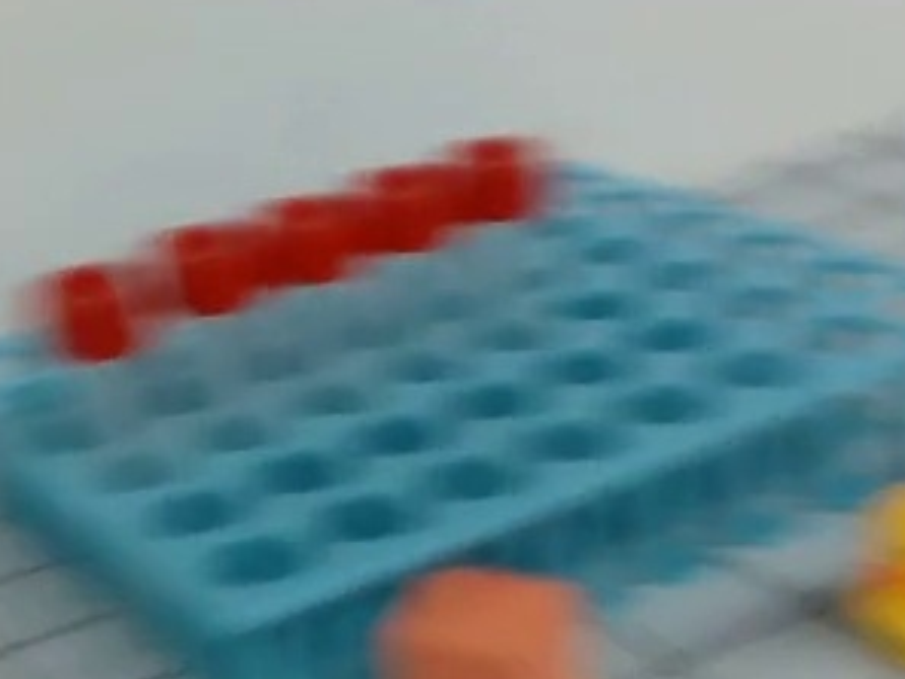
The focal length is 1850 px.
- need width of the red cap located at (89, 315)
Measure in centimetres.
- Approximately 2.3 centimetres.
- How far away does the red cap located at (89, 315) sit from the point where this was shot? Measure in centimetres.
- Somewhere near 48.8 centimetres.
